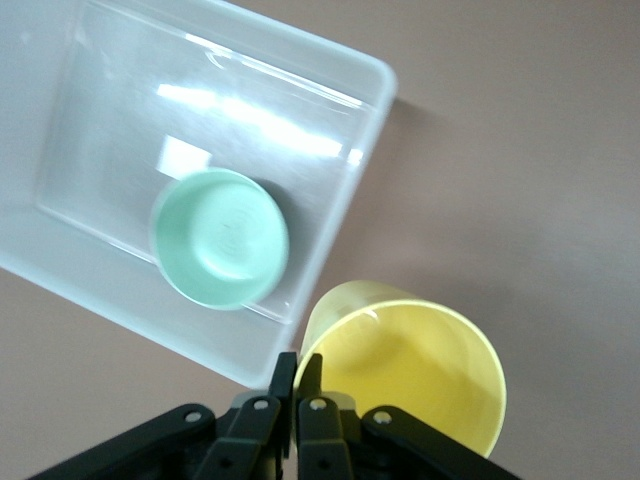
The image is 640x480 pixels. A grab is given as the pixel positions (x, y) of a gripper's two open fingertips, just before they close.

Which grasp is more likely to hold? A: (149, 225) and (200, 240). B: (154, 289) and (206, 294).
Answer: A

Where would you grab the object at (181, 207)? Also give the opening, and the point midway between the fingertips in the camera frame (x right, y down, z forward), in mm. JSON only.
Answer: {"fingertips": [[149, 233], [201, 232]], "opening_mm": 54, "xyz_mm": [-141, -10, 367]}

